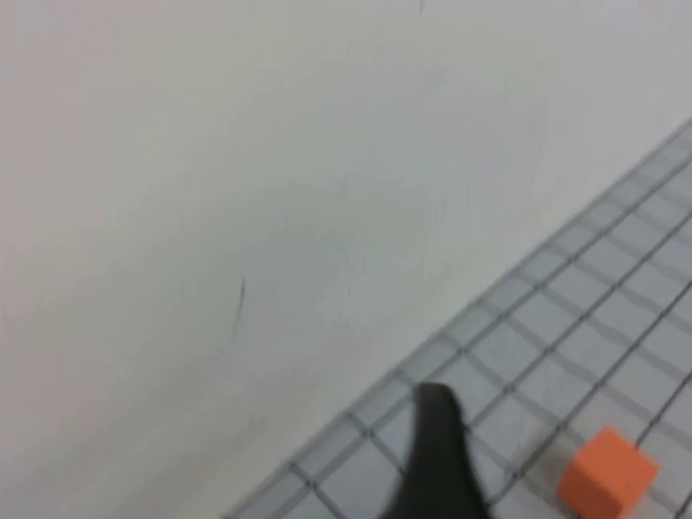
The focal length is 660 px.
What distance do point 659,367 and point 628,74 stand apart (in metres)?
0.224

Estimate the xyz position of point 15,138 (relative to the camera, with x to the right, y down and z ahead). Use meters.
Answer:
(-0.097, -0.037, 0.193)

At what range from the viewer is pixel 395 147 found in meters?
0.342

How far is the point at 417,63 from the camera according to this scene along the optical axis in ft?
1.049

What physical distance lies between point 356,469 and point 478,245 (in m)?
0.179

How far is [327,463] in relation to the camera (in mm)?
432

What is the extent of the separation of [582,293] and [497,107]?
20.7 cm

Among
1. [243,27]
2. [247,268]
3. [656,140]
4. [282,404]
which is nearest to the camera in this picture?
[243,27]

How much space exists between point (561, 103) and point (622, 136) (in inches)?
5.90

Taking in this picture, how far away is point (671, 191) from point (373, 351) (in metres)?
0.380

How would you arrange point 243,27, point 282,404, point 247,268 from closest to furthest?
1. point 243,27
2. point 247,268
3. point 282,404

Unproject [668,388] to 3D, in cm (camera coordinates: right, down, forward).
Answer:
(22.3, 8.6, 46.3)

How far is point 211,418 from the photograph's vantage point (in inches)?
13.85

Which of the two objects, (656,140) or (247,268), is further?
(656,140)

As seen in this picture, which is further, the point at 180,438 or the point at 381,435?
the point at 381,435

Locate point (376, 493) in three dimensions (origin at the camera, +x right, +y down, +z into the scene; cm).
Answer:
(1.8, 14.3, 41.5)

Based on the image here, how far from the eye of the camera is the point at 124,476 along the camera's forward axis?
12.56 inches

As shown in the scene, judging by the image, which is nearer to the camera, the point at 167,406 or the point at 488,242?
the point at 167,406

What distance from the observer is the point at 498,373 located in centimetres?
47.5

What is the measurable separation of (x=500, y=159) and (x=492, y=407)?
16.8cm

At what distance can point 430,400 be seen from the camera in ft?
0.344

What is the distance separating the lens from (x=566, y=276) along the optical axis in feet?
1.808

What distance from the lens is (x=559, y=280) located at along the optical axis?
0.548 metres
